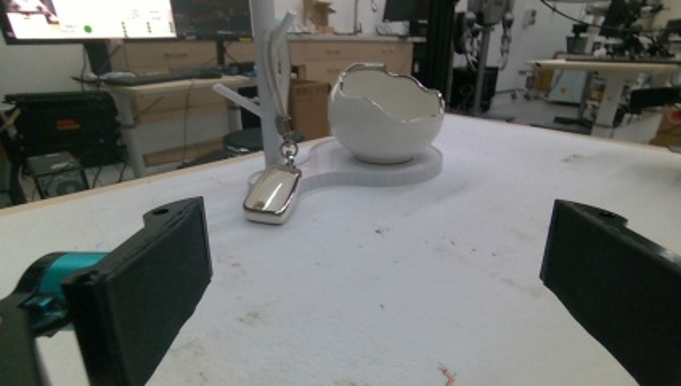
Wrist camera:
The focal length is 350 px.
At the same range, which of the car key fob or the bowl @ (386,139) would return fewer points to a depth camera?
The car key fob
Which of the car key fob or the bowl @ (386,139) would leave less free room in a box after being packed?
The bowl
